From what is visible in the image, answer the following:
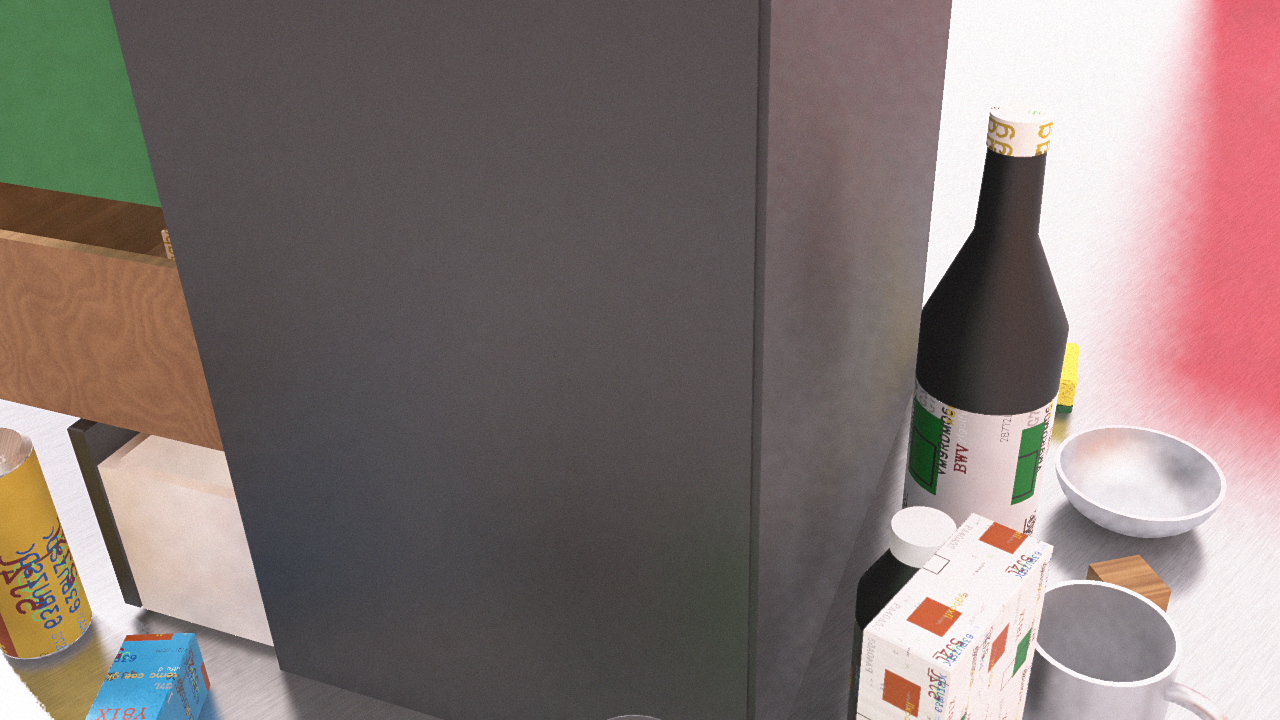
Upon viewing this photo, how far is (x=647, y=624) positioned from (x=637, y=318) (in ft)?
0.54

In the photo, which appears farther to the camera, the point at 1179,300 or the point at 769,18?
the point at 1179,300

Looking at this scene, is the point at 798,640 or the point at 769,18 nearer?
the point at 769,18

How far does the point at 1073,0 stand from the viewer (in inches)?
71.99

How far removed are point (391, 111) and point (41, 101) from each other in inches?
7.80

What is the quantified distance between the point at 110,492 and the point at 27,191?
0.645 ft

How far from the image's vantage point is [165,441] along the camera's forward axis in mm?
728

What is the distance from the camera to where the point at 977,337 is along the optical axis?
0.62 meters

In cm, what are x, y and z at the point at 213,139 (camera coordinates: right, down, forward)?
(-18.2, -9.4, 52.3)

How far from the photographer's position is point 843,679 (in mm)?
685

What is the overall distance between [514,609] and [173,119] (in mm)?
276

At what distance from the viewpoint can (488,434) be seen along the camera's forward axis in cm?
54.9

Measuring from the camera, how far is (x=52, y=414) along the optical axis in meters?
0.95

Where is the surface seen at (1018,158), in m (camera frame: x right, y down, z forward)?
(0.182, -0.097, 0.589)

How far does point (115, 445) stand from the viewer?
70.1 centimetres

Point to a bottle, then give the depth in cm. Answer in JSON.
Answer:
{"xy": [992, 345], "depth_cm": 62.0}

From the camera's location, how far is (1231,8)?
5.795 ft
